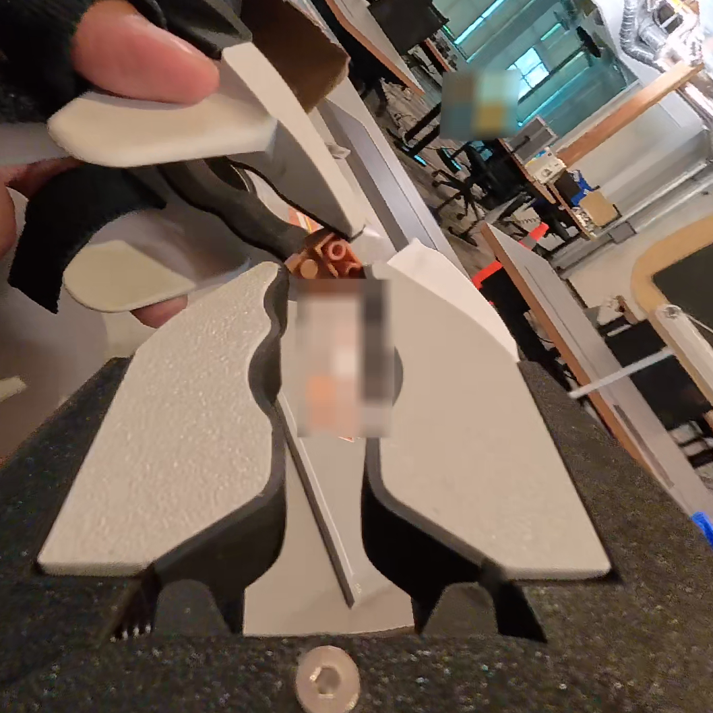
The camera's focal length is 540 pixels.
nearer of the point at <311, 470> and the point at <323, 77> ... the point at <311, 470>
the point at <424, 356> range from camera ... 3.8 inches
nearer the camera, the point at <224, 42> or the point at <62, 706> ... the point at <62, 706>
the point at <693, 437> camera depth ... 185.5 inches
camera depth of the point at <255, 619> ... 7.9 inches
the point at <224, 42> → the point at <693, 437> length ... 212.5 inches
